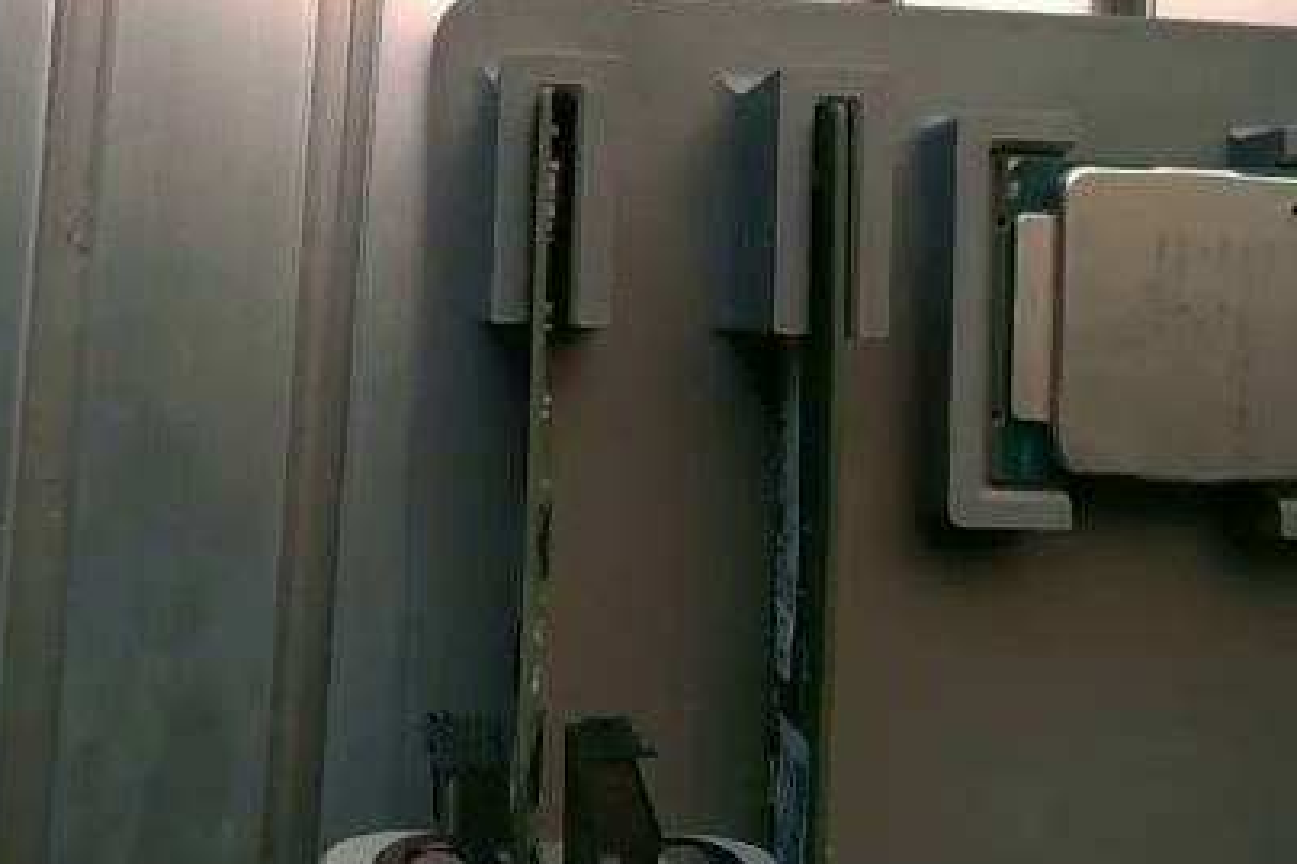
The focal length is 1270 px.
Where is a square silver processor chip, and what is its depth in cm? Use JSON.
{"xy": [1189, 271], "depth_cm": 17.3}
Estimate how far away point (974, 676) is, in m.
0.18
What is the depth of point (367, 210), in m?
0.19
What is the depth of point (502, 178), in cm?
16.5
